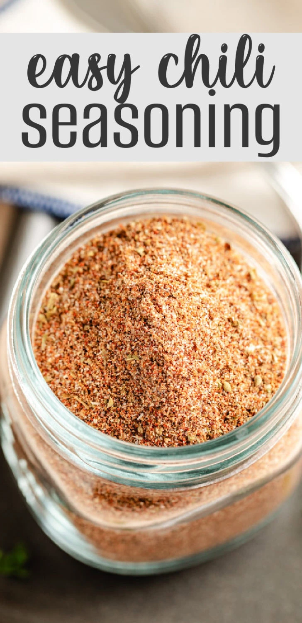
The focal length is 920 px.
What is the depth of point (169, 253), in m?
0.23
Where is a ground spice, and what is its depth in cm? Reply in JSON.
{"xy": [161, 335], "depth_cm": 21.5}
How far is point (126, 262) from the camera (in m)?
0.23
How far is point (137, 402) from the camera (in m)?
0.21
